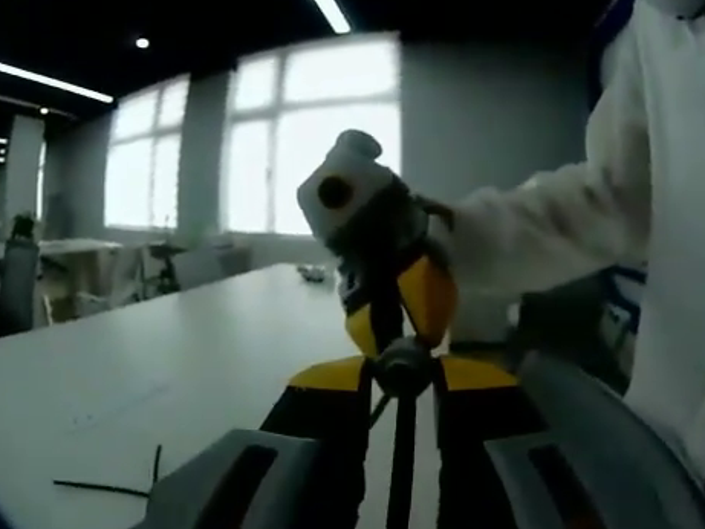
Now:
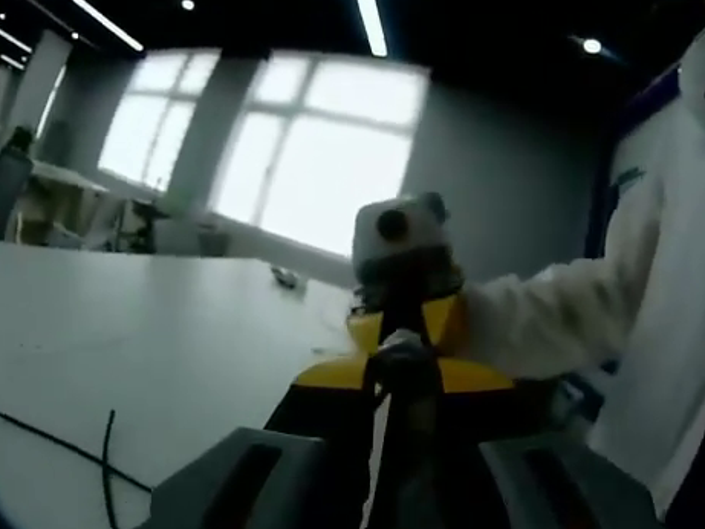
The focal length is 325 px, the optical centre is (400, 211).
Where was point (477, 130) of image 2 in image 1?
[461, 77]
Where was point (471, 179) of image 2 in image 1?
[468, 127]
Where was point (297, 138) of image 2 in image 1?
[287, 135]
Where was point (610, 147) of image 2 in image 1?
[597, 60]
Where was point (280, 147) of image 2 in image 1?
[273, 149]
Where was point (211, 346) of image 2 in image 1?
[255, 362]
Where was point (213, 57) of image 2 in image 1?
[183, 84]
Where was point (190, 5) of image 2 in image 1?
[145, 43]
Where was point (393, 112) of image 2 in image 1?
[374, 82]
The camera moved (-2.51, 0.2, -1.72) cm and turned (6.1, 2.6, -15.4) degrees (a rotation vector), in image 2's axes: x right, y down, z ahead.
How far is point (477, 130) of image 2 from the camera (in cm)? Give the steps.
Match in image 1: (461, 77)
Lens distortion: too large to triangulate
Depth ≈ 252.7 cm
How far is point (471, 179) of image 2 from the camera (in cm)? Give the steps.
Match in image 1: (468, 127)
Lens distortion: small
With the camera's turn undone = (468, 127) rotated by (-6.1, -2.6, 15.4) degrees = (467, 182)
Parallax in x = 467 - 471 = -4 px, too small to triangulate
Depth ≈ 248.5 cm
